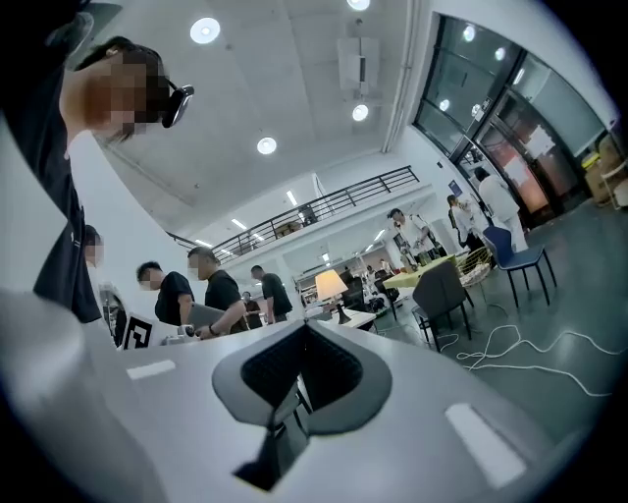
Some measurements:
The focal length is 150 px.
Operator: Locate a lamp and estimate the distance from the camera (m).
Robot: (x=331, y=286), 0.93m
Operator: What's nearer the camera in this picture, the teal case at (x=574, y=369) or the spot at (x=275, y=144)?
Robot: I don't see a teal case.
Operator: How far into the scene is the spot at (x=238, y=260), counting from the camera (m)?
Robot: 4.25m.
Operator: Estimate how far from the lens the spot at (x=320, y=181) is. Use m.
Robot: Depth: 4.94m.
